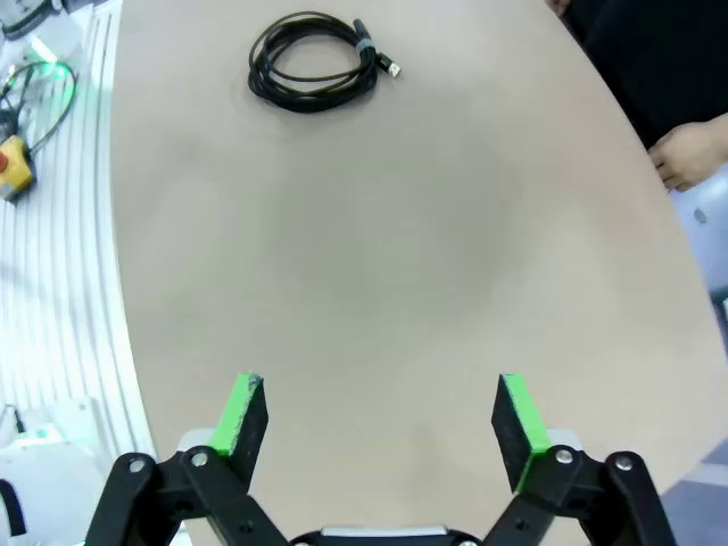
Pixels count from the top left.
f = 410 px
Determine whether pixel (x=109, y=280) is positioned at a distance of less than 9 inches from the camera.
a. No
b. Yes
a. No
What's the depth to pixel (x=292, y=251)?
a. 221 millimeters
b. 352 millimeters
b. 352 millimeters
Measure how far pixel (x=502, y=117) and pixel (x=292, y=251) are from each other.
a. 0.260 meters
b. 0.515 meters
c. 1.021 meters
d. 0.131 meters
a. 0.260 meters
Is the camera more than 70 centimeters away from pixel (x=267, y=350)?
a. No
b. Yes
a. No
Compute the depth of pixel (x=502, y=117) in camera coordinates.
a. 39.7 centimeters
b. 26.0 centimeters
a. 39.7 centimeters
